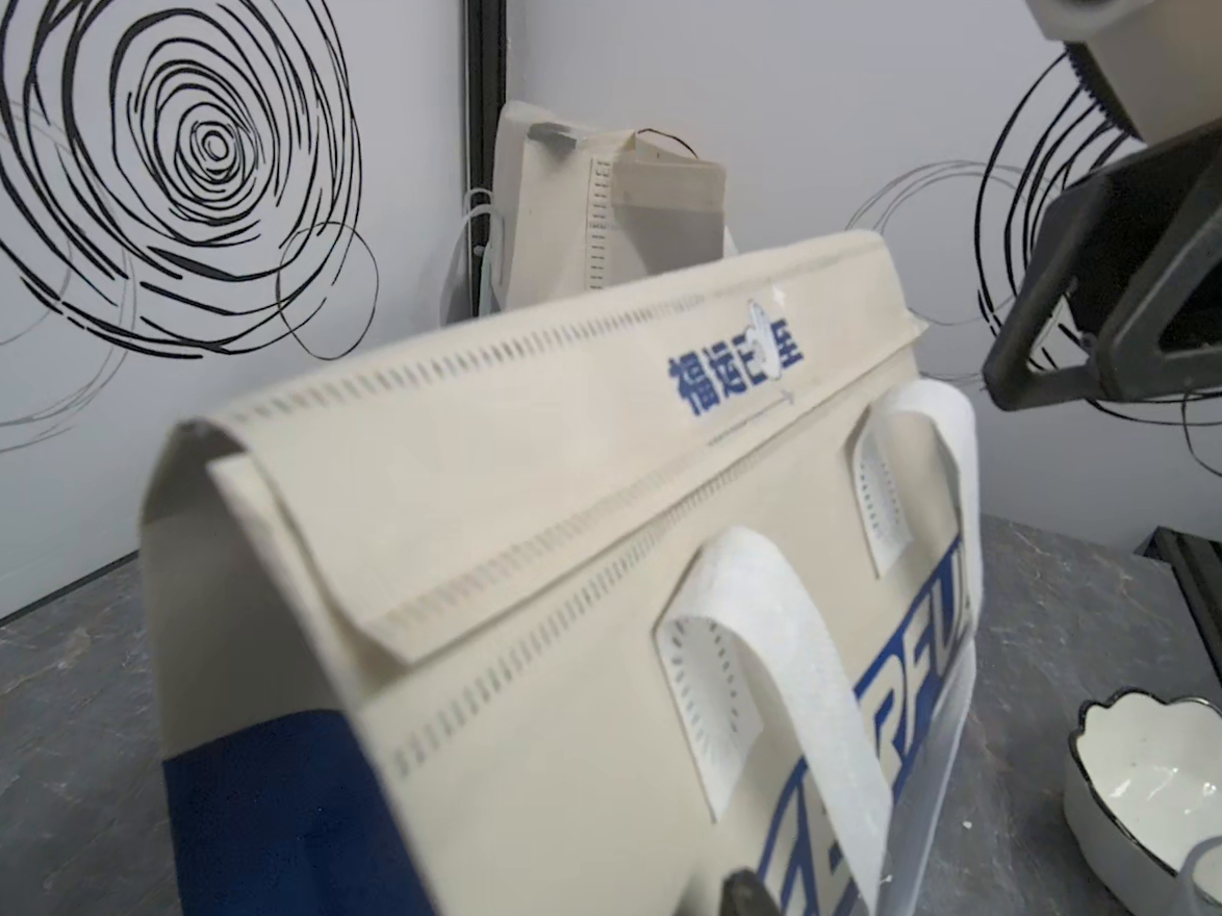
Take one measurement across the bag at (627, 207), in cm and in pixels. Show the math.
True size ≈ 10.5 cm
Opposite edges: (491, 205), (722, 210)
Apparent size = √((722 − 491)² + (210 − 205)²) = 231 px
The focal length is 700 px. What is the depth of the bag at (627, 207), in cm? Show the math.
Distance from the camera = focal length × true size / apparent size = 700 × 10.5 / 231 = 31.8 cm
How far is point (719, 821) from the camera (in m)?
0.09
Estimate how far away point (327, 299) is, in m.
0.65
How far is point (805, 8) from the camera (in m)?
0.61
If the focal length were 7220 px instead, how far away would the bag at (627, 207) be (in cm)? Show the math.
Distance from the camera = focal length × true size / apparent size = 7220 × 10.5 / 231 = 328.2 cm
